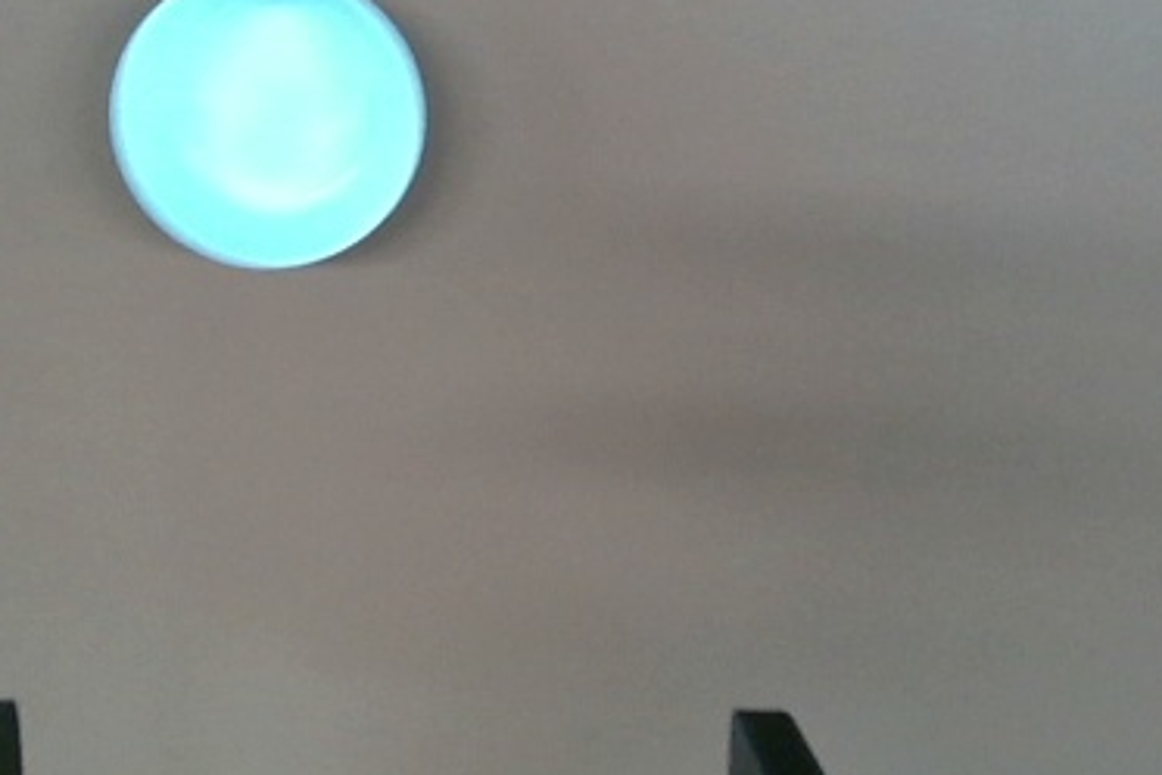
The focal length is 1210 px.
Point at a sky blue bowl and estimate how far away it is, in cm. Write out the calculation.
Position in the image: (266, 91)
Endpoints: (110, 115), (425, 115)
Size in pixels = 425 - 110 = 315 px
True size ≈ 12.7 cm
Depth = focal length · true size / size in pixels = 1210 · 12.7 / 315 = 48.8 cm
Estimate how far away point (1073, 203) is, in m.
0.550
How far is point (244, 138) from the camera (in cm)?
52.0
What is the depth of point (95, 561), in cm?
57.6
